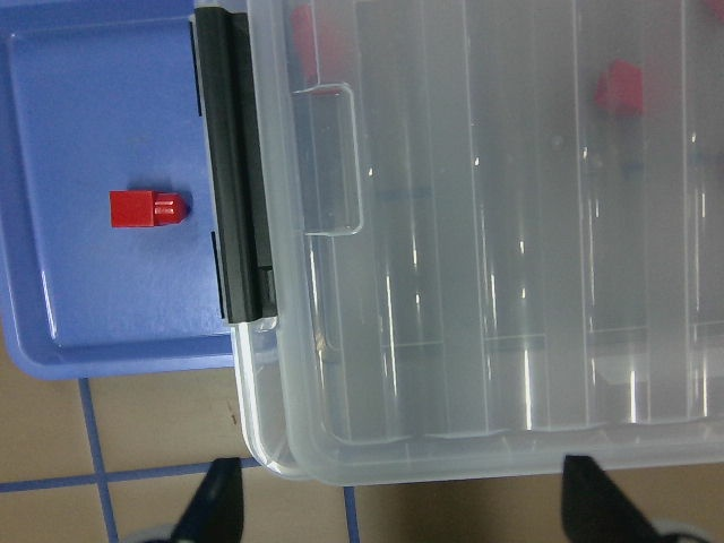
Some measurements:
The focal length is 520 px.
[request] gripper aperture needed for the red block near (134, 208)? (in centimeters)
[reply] 3 cm
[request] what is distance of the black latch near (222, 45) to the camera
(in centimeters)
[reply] 30 cm
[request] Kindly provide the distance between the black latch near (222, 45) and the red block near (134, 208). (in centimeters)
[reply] 21 cm
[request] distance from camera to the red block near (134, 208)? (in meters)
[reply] 0.45 m
